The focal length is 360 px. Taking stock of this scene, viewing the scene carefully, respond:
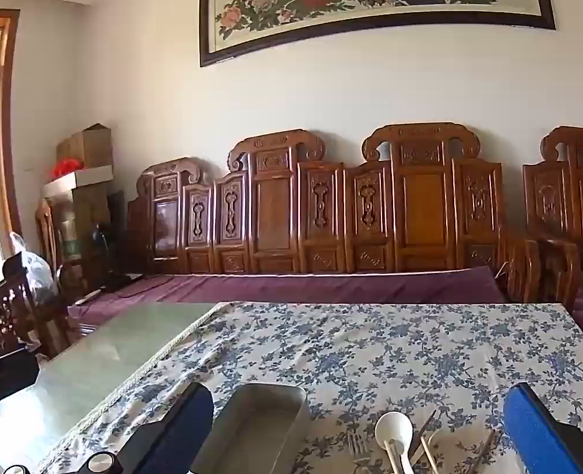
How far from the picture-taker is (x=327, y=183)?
1651 mm

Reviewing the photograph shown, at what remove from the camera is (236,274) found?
1.78 meters

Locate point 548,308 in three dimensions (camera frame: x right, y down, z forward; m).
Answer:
(0.638, 0.164, 0.718)

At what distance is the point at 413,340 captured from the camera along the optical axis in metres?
0.71

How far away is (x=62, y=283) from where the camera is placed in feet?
5.55

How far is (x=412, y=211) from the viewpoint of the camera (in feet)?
4.89

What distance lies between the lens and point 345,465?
408 millimetres

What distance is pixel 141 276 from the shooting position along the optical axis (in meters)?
2.04

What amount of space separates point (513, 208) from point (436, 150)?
0.44 meters

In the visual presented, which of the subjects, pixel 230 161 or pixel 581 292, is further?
pixel 230 161

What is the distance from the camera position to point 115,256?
202.7 cm

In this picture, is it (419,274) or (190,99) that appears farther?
(190,99)

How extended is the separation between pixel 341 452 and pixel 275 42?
1798 mm

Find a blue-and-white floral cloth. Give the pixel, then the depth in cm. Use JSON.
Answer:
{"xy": [390, 355], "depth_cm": 66.6}

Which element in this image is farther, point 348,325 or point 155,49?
point 155,49

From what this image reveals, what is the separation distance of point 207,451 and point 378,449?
0.806ft

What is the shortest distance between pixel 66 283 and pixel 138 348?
4.002 feet

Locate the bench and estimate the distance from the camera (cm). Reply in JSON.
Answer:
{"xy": [302, 286], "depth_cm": 146.6}

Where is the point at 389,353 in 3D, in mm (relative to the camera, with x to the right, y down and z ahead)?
(193, 233, 673)
